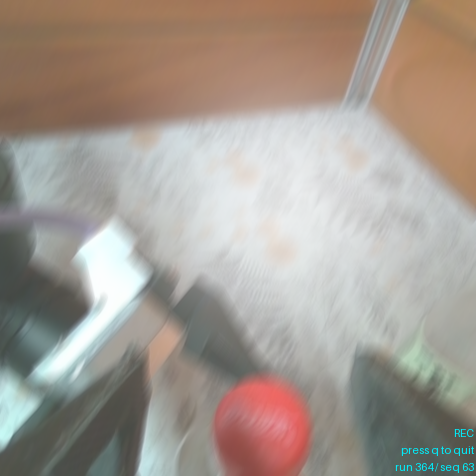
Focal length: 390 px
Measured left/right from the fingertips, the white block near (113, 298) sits 5.3 cm to the left.
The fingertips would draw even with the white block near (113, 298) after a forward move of 5.4 cm.
